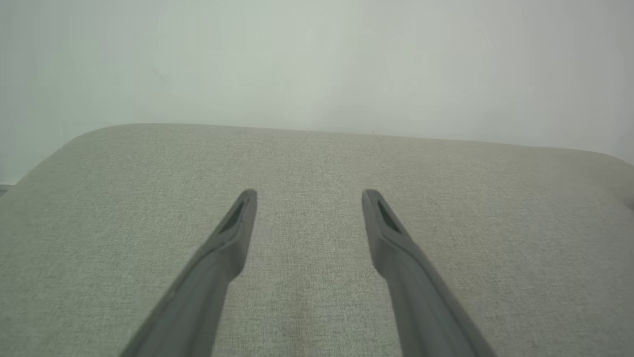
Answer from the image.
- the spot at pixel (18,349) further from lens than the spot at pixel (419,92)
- No
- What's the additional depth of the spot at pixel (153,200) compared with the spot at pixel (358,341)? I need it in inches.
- 3.0 inches
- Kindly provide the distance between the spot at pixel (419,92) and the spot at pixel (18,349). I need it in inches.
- 26.0 inches
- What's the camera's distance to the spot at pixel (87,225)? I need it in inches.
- 9.1 inches
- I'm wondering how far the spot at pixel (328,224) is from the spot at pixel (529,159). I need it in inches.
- 15.3 inches
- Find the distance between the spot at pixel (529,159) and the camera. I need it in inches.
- 17.3 inches
